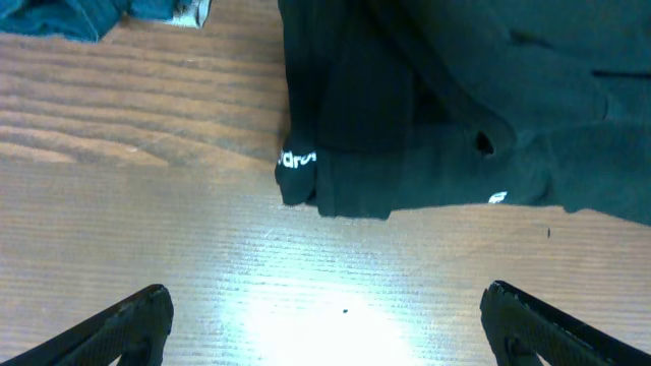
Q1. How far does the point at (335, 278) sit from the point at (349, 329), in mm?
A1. Somewhere around 37 mm.

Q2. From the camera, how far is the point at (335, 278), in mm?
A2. It's 222 mm away.

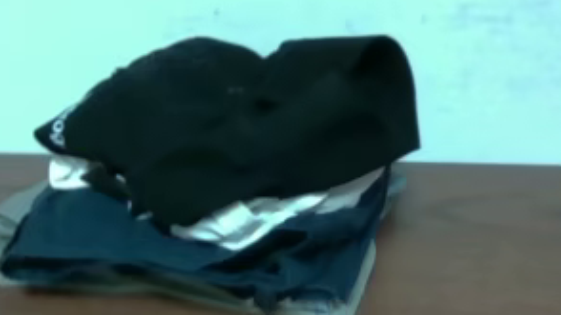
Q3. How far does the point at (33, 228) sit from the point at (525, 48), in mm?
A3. Somewhere around 445 mm.

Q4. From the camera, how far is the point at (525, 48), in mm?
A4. It's 572 mm away.

